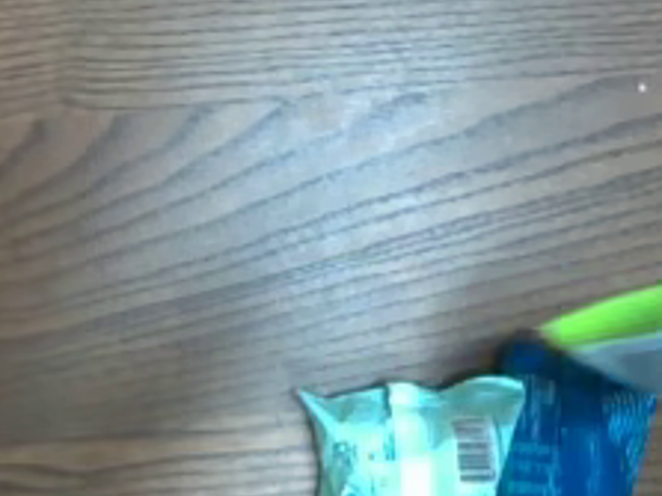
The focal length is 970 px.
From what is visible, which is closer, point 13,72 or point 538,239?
point 13,72

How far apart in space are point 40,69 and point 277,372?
14.8 centimetres

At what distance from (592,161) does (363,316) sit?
4.42 inches

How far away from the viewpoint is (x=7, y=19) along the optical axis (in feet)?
1.181

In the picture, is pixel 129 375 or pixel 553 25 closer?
pixel 129 375

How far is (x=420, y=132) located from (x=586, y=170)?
0.070 meters

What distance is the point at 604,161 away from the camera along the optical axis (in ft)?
1.298

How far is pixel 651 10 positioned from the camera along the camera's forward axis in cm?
39.8

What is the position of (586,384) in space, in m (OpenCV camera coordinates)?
(0.097, 0.052, 0.377)

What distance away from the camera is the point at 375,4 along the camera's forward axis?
381 millimetres

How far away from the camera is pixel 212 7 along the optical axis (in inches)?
14.63

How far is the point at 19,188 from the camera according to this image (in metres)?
0.361

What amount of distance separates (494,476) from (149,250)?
6.06 inches

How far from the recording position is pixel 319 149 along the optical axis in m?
0.378

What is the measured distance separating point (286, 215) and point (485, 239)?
3.15 inches

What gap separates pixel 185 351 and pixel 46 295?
5.7 cm

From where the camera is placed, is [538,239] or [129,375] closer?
[129,375]

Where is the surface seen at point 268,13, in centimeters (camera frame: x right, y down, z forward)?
(-2.5, -9.2, 37.5)

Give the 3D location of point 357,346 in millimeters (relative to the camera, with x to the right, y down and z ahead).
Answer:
(10, 38, 381)

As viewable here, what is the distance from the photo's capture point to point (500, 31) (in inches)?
15.31

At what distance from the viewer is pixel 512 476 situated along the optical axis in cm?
36.2
